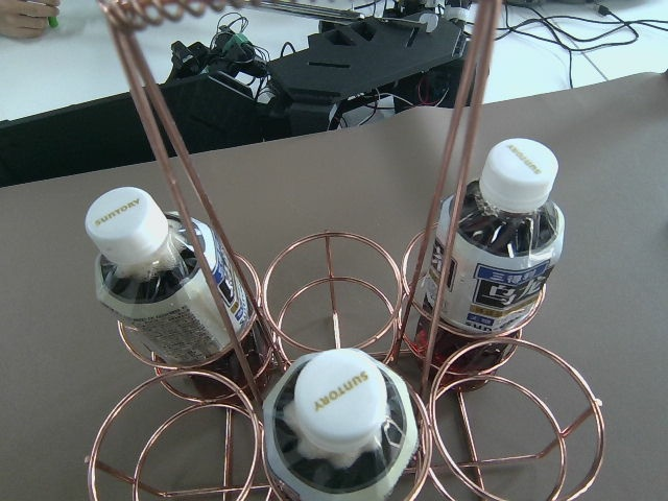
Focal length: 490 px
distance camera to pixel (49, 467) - 35.4 cm
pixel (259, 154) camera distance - 53.8 cm
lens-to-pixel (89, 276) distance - 45.3 cm
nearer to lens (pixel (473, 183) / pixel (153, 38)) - pixel (473, 183)
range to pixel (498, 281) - 24.2 cm
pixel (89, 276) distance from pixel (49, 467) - 16.9 cm
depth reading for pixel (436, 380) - 26.2 cm
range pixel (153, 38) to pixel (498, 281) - 87.1 cm
